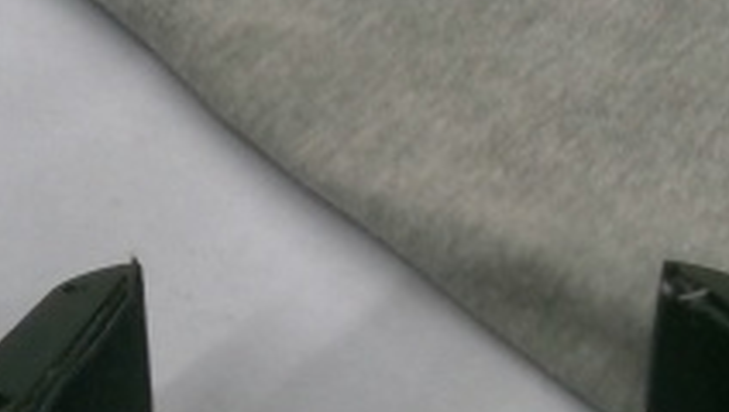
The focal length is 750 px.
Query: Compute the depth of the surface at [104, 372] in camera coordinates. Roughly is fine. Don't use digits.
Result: Eight centimetres
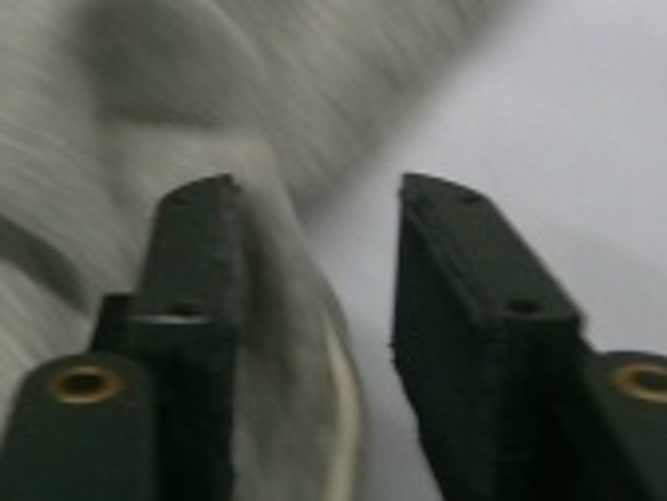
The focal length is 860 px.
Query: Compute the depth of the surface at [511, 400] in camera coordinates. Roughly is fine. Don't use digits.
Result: Eight centimetres
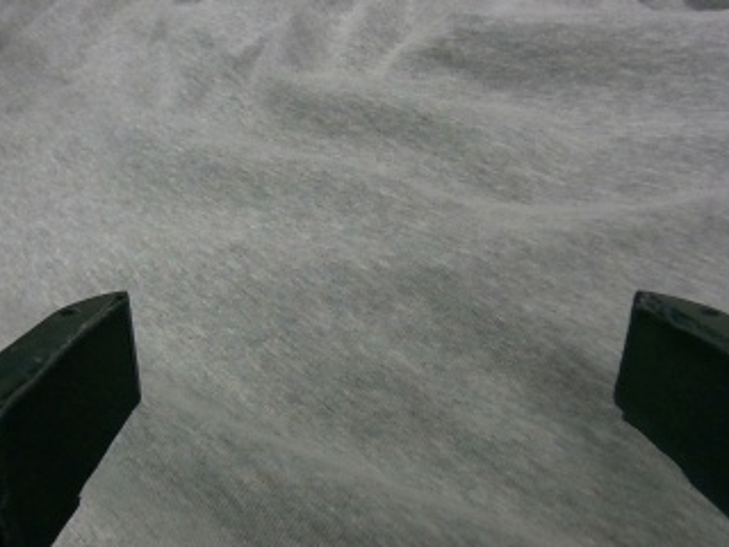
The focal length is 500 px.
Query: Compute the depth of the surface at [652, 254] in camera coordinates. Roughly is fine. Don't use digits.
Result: Fifteen centimetres
